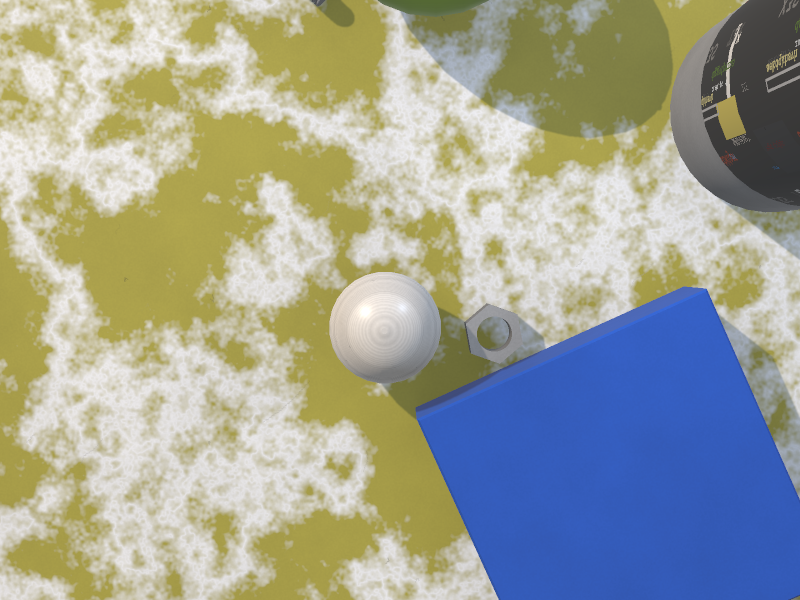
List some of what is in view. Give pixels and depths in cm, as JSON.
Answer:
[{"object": "ball", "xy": [385, 327], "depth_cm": 35.4}]

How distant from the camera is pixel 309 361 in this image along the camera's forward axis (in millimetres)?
394

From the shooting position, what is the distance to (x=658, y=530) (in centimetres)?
36.6

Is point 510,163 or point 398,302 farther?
point 510,163

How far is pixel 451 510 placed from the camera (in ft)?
1.301

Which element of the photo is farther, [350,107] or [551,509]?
[350,107]

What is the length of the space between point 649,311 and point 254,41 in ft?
0.574

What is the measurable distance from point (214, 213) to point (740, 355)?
0.671ft

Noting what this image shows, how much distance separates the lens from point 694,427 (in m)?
0.365

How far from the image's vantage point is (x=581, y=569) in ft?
1.202

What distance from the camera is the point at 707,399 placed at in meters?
0.364

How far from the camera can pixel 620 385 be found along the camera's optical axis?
1.194 ft

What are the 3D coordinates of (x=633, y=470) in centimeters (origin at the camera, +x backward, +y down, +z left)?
(-36.5, 5.9, -8.1)

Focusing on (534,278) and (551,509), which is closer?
(551,509)

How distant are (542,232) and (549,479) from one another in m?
0.092

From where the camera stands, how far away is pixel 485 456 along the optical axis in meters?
0.365

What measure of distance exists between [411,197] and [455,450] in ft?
0.315

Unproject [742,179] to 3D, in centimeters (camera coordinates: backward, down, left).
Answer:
(-35.0, -4.0, -11.4)
